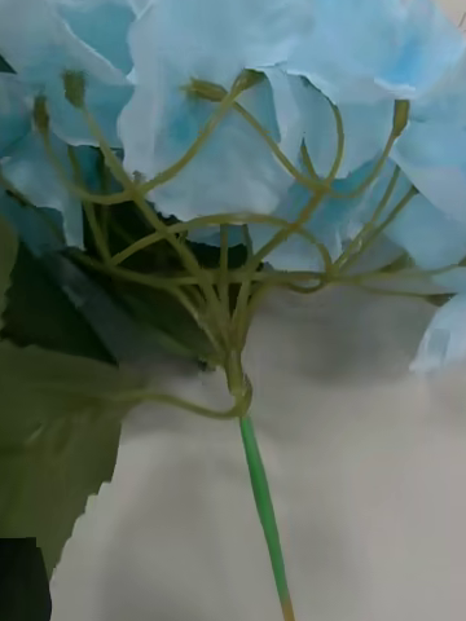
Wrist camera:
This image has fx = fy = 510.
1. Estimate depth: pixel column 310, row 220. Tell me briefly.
Looks like 12.9 centimetres.
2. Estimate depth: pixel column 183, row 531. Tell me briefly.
Looks like 16.2 centimetres.
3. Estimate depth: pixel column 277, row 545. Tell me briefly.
Looks like 15.7 centimetres.
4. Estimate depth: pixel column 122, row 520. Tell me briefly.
Looks like 16.5 centimetres.
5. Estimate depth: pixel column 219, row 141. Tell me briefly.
Looks like 11.1 centimetres.
